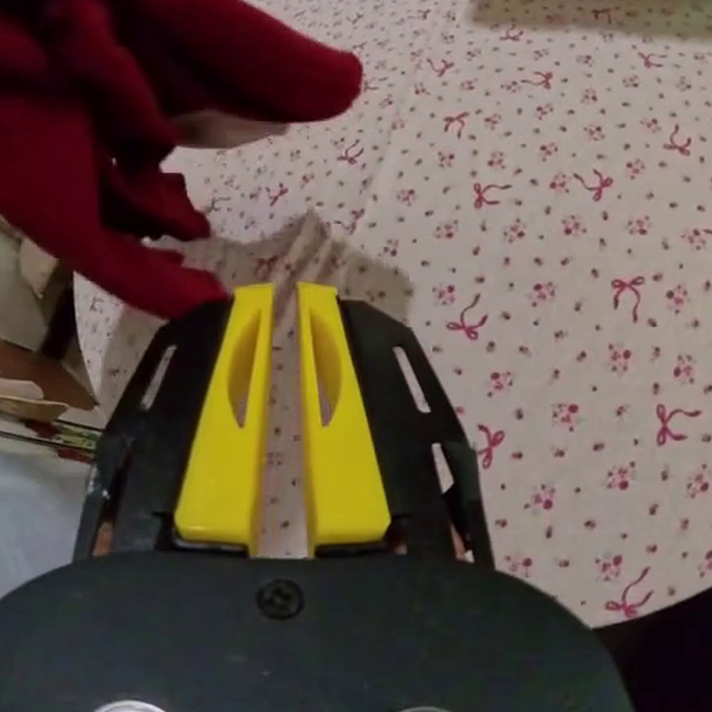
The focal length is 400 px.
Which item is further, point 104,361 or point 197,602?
point 104,361

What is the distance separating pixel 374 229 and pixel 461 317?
4.58 inches

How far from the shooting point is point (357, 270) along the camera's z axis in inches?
13.57

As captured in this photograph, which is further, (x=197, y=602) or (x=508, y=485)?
(x=508, y=485)

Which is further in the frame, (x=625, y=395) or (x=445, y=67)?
(x=445, y=67)

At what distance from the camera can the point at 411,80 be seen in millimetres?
384

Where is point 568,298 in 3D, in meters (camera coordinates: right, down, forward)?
(0.155, -0.036, 0.273)

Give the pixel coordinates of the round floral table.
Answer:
[658,238]

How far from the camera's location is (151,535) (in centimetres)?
5.8

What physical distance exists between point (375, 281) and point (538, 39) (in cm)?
33.5

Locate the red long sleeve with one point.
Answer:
(59, 67)

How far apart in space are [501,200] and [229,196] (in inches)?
12.53

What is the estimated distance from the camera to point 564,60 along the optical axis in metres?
0.315

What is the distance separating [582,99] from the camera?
300 mm

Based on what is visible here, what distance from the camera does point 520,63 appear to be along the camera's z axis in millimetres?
336

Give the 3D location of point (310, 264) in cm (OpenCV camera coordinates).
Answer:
(-4.2, -8.5, 36.7)

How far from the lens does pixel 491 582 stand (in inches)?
2.19

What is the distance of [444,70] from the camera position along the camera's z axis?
0.370 m

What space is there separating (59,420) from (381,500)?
3.781 ft
